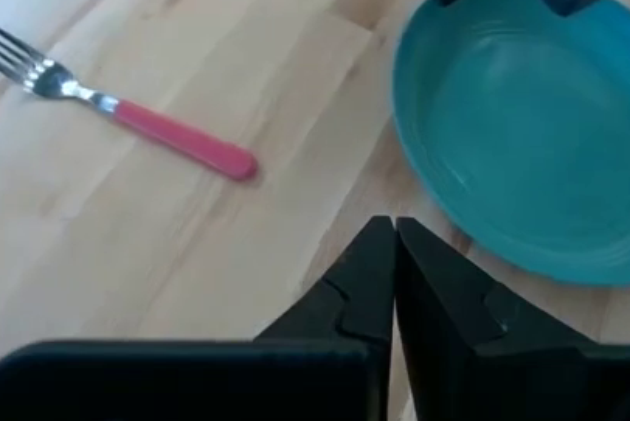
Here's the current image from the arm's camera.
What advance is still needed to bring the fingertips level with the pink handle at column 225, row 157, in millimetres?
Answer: 203
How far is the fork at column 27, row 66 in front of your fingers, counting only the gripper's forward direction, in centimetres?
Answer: 22.6
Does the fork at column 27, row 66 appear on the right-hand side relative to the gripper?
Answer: Nope
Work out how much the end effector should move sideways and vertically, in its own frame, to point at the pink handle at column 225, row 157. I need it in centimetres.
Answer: 9.3 left, then 5.5 down
